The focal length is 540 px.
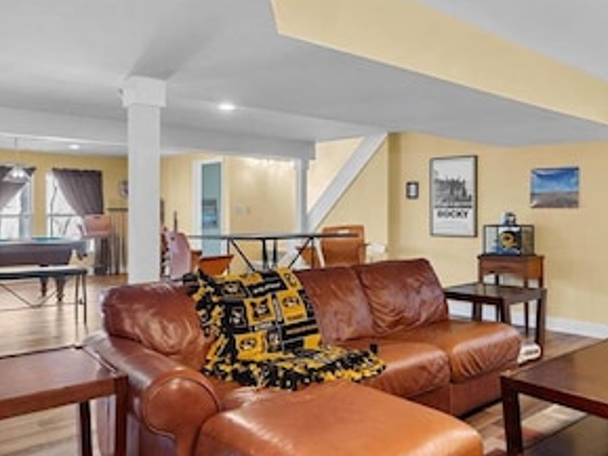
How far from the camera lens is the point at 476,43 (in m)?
3.22

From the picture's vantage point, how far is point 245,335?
8.94 ft

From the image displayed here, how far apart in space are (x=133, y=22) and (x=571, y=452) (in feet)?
8.95

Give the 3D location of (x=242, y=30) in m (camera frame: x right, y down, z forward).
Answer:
(-0.25, -0.86, 2.37)

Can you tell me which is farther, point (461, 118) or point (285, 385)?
point (461, 118)

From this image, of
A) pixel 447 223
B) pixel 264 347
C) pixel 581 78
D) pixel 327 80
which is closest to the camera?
pixel 264 347

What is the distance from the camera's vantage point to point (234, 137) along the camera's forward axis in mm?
7552

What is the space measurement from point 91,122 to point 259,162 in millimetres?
4189

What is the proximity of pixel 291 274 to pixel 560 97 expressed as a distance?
244cm

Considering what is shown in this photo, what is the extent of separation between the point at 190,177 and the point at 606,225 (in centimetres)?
789

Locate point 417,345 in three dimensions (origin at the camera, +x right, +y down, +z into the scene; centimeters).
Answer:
(65, 65, 298)

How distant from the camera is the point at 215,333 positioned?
2721mm

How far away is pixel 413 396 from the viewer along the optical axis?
2829 millimetres

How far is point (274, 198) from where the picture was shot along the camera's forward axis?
1049cm

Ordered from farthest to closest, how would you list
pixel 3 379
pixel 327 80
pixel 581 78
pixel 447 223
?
1. pixel 447 223
2. pixel 581 78
3. pixel 327 80
4. pixel 3 379

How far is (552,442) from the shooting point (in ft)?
8.42

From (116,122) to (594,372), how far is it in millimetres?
5789

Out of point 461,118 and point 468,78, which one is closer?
point 468,78

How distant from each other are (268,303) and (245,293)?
5.3 inches

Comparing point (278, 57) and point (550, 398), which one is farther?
point (278, 57)

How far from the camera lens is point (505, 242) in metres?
5.65

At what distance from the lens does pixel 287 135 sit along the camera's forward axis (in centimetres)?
756

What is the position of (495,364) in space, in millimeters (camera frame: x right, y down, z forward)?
(1193, 836, 3252)
